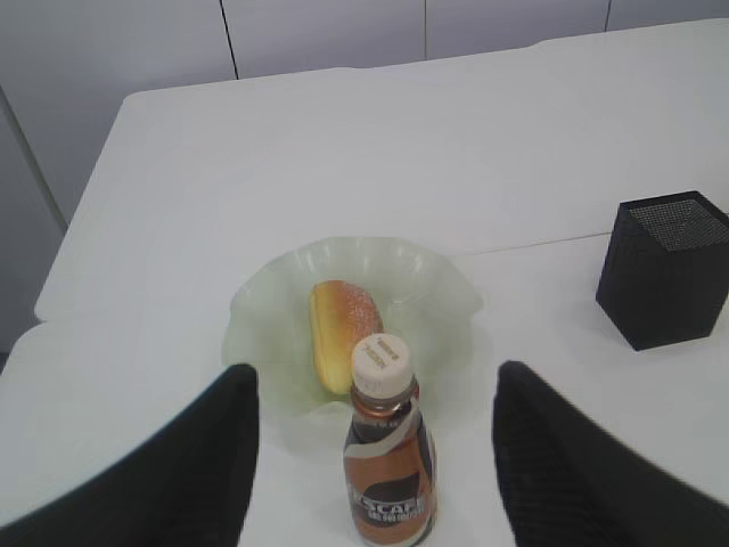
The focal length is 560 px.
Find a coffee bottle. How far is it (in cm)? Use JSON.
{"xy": [388, 449], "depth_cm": 30.5}
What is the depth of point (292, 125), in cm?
88.5
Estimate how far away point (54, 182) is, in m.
1.098
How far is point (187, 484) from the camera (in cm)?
7.9
